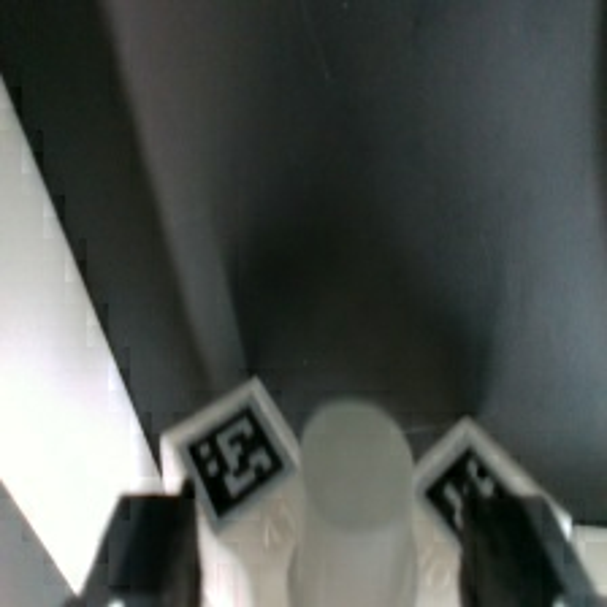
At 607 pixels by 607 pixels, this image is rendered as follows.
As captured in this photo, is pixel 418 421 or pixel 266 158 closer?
pixel 266 158

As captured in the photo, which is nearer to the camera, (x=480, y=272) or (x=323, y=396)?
(x=480, y=272)

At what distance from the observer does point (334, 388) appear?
135 mm

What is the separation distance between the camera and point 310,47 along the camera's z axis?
0.093m

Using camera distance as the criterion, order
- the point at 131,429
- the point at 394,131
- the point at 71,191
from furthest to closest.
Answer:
1. the point at 131,429
2. the point at 71,191
3. the point at 394,131

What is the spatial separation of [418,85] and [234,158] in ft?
0.148

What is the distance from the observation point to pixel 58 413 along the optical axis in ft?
0.423

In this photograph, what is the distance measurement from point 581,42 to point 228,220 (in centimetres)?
8.3

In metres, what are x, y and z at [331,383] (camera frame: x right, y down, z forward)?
(0.008, 0.015, 0.135)

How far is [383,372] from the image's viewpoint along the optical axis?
0.129 meters

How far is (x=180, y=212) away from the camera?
11.7 centimetres

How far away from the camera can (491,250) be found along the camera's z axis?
10.6cm

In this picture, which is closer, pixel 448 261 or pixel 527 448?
pixel 448 261

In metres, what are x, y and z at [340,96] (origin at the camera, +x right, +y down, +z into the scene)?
(0.007, -0.026, 0.096)

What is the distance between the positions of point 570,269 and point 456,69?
43 millimetres

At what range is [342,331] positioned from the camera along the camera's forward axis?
0.125 meters

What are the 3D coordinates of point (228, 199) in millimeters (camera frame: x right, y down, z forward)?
(-21, -15, 112)

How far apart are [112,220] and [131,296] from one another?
0.017m

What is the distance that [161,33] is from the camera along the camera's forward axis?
97 mm

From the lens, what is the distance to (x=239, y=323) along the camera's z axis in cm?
13.1

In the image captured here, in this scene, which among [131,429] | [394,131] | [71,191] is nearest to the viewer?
[394,131]

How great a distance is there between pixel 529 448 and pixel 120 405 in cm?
13.6
